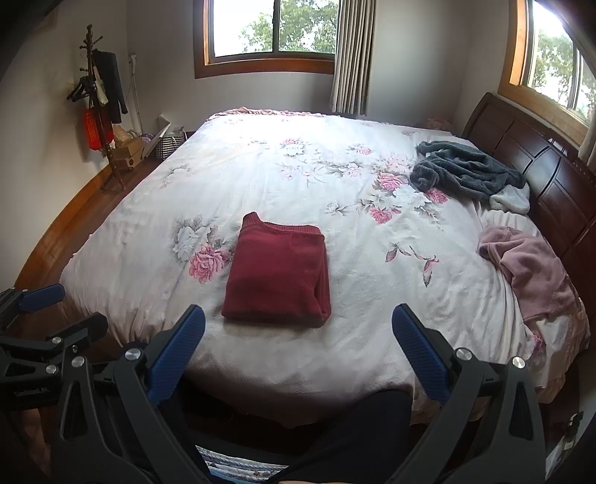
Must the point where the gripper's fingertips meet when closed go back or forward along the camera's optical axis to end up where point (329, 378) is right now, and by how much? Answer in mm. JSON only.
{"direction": "forward", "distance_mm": 268}

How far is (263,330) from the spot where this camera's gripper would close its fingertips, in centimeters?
37.8

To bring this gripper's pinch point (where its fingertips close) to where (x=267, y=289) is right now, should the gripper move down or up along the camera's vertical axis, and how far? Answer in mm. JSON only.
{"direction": "down", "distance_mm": 62}

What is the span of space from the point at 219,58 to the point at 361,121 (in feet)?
5.21

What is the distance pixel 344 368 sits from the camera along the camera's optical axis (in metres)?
0.41

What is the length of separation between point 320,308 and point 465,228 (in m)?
0.66

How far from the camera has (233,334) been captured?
1.488ft

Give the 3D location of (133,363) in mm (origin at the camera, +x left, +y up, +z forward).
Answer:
(67, -48, 65)

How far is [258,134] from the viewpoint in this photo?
1.21 m

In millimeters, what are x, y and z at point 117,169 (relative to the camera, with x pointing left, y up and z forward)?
(1887, 779, 1718)

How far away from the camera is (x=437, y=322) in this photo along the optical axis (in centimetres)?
47.8

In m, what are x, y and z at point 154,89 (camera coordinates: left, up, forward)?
(1.638, 1.740, 1.734)

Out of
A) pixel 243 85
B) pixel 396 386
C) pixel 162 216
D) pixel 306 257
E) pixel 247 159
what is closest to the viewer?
pixel 396 386

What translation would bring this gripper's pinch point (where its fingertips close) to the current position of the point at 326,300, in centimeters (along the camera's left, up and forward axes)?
(-5.8, -9.1, 37.8)

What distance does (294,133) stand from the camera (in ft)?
4.06

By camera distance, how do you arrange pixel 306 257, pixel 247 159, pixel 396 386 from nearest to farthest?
1. pixel 396 386
2. pixel 306 257
3. pixel 247 159

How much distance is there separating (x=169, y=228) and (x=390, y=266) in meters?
0.68

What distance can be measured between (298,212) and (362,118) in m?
1.53

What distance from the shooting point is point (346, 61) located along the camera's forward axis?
4.575ft

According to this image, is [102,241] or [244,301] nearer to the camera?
[244,301]

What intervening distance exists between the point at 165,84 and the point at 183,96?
29.7 centimetres

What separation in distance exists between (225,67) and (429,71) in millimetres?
1895

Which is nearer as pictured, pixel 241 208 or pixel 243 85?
pixel 241 208

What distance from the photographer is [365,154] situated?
1073 millimetres

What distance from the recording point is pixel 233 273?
529mm

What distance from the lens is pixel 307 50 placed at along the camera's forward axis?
5.040 ft

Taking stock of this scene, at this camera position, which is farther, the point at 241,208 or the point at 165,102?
the point at 165,102
